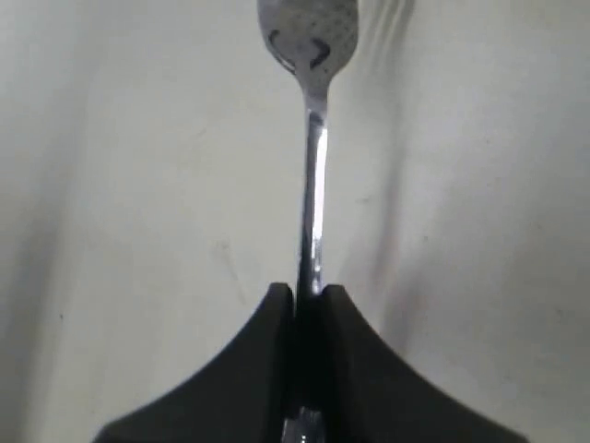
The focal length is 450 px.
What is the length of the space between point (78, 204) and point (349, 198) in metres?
0.13

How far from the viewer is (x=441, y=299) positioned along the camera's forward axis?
0.14 m

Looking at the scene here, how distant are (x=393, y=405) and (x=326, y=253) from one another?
0.301ft

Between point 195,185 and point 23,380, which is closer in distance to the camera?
point 195,185

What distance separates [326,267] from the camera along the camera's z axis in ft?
0.51

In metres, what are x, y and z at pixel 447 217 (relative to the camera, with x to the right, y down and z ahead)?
(0.048, 0.004, 0.141)

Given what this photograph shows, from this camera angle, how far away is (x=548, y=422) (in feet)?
0.42

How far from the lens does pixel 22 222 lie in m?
0.22

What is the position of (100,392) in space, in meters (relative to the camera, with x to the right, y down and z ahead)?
(-0.084, 0.082, 0.199)

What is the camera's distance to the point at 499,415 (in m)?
0.14

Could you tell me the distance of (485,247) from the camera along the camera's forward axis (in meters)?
0.14

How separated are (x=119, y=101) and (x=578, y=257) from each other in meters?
0.18

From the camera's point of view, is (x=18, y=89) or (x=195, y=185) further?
(x=18, y=89)

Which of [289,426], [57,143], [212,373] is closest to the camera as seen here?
[212,373]

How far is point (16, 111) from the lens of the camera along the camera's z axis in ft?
0.73

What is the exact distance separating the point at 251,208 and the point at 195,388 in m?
0.10

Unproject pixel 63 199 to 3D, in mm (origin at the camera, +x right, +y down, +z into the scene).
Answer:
(-105, -1, 209)

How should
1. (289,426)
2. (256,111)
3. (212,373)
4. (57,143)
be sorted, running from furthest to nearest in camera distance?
(57,143)
(256,111)
(289,426)
(212,373)

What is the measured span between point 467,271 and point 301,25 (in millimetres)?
86

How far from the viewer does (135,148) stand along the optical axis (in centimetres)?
19.2

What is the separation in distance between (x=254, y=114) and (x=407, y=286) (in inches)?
3.22

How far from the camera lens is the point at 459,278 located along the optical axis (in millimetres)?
140

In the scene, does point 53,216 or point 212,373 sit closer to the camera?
point 212,373
